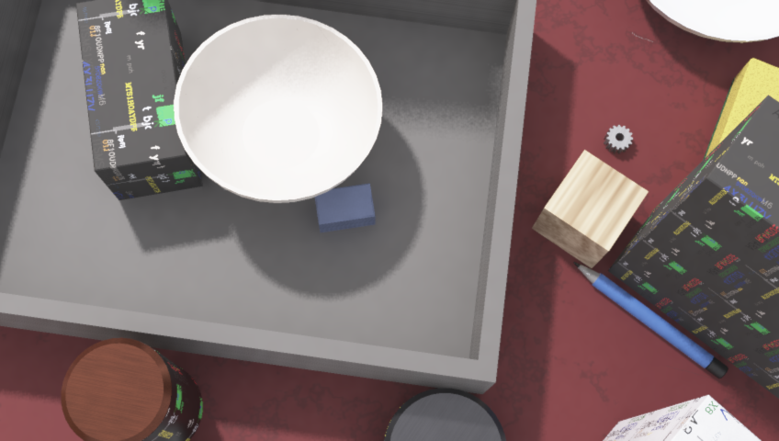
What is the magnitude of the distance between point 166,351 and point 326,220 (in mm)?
151

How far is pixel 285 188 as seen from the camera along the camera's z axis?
0.69m

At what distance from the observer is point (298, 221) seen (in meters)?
0.73

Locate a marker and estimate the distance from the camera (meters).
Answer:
[655,322], 0.706 meters

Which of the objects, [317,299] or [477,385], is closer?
[477,385]

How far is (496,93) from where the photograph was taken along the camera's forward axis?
2.499 feet

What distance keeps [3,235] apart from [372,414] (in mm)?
307

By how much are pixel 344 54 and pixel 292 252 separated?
151 millimetres

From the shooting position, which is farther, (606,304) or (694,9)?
(694,9)

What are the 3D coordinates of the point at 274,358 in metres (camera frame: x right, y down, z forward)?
(-0.080, 0.096, 0.669)

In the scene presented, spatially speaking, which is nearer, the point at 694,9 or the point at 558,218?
the point at 558,218

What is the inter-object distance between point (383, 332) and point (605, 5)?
0.33 m

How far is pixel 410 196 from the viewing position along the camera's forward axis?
29.01 inches

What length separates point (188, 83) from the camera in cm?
68.3

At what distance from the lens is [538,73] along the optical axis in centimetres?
77.0

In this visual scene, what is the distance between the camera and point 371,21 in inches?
30.58

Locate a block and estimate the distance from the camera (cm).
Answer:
[345, 208], 70.7 cm

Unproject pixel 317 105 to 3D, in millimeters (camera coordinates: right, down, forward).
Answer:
(-54, -87, 728)

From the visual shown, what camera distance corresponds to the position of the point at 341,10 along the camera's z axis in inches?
30.52
